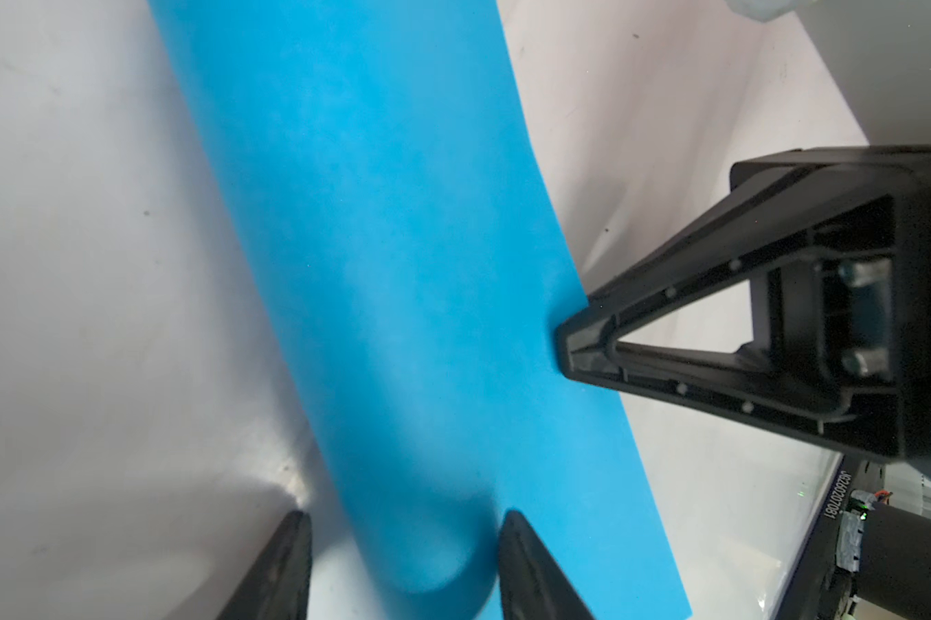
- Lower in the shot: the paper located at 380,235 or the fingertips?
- the fingertips
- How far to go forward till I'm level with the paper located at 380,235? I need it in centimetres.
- 2 cm
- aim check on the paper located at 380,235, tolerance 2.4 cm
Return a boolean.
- false
